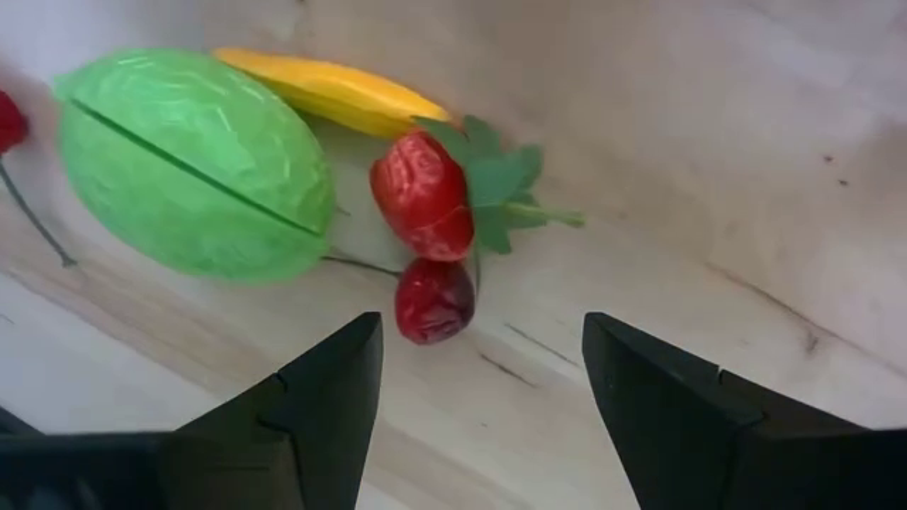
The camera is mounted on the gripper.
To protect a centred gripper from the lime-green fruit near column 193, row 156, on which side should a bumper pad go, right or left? left
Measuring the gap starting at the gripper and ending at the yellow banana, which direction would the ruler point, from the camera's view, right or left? left
